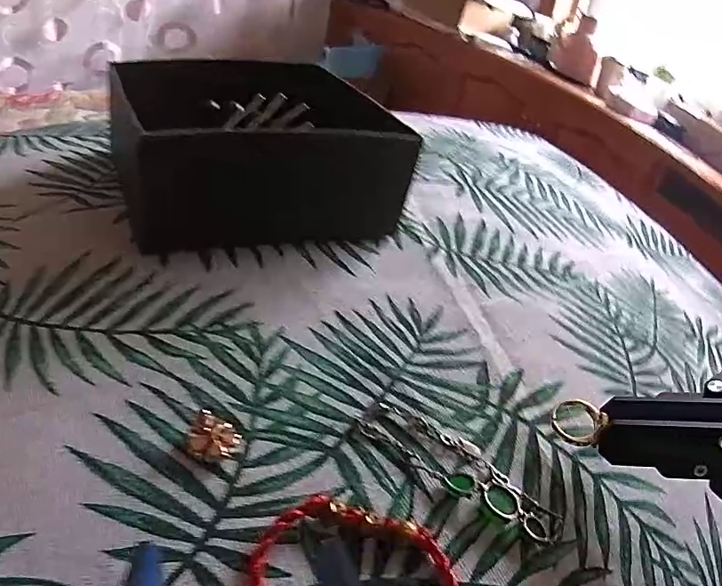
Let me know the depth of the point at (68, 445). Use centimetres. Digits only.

14.0

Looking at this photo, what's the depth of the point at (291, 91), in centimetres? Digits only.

32.6

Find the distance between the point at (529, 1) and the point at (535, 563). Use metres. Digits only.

2.209

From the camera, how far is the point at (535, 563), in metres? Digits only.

0.151

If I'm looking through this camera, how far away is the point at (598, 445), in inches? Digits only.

7.1

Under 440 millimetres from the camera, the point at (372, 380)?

Yes.

